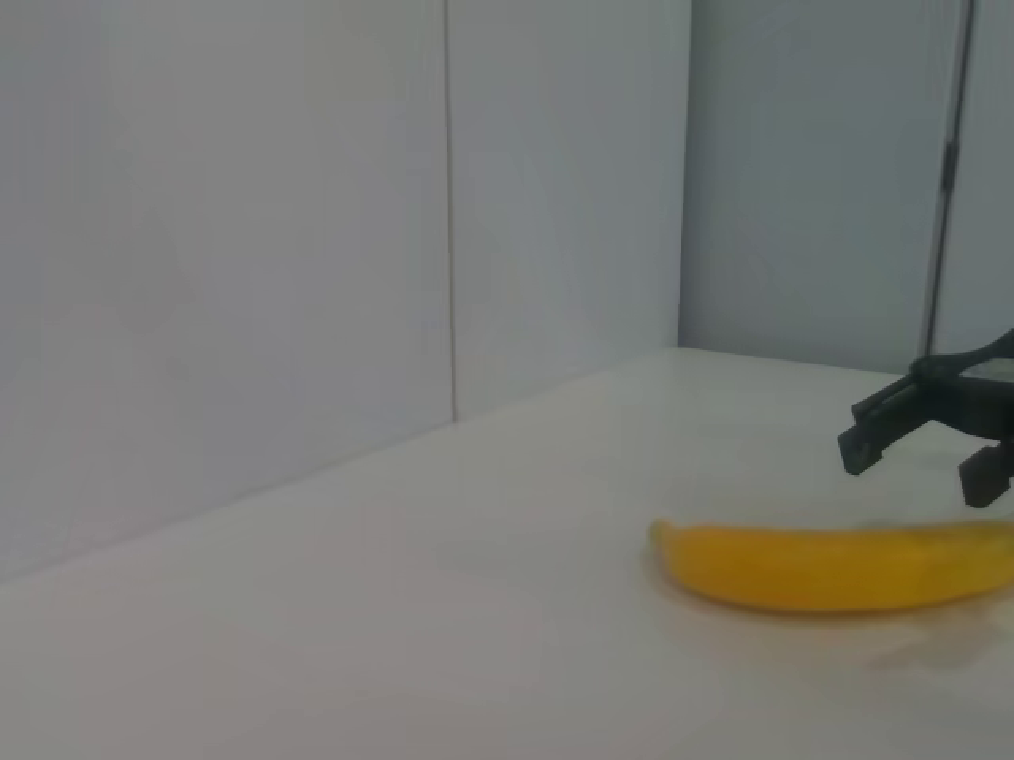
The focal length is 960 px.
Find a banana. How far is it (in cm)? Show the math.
Location: (892, 569)
Edge pixels: (831, 531), (831, 612)
Size in the image = 612 - 531 = 81 px
Physical size ~ 3.7 cm
Distance = focal length * physical size / size in the image = 960 * 3.7 / 81 = 43.9 cm
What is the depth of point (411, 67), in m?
0.630
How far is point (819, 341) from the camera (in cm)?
94.6
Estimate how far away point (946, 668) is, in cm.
39.8
